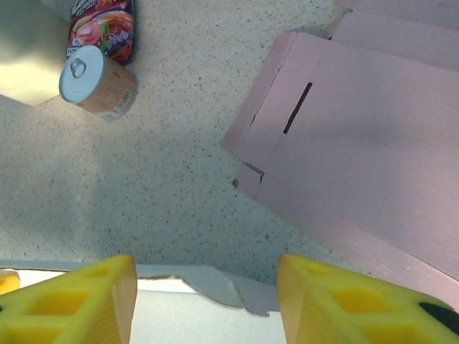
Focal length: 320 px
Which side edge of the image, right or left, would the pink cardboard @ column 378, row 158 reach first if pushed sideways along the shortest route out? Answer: right
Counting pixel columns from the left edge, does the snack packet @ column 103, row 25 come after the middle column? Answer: no
